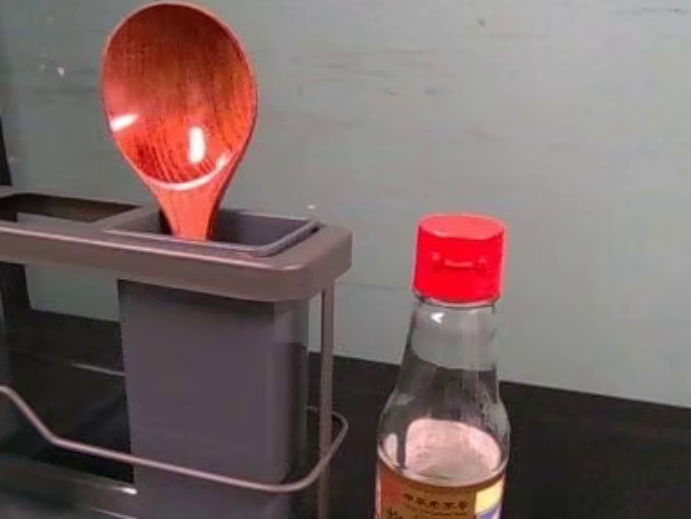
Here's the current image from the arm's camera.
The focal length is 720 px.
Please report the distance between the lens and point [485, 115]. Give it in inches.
29.8 inches

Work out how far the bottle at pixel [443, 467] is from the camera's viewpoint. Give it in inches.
9.3 inches

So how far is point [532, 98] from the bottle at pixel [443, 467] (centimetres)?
57.7 centimetres

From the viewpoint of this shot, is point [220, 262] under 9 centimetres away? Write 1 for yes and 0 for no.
0

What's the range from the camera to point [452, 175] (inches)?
30.9 inches

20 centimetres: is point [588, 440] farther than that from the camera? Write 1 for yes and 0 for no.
1

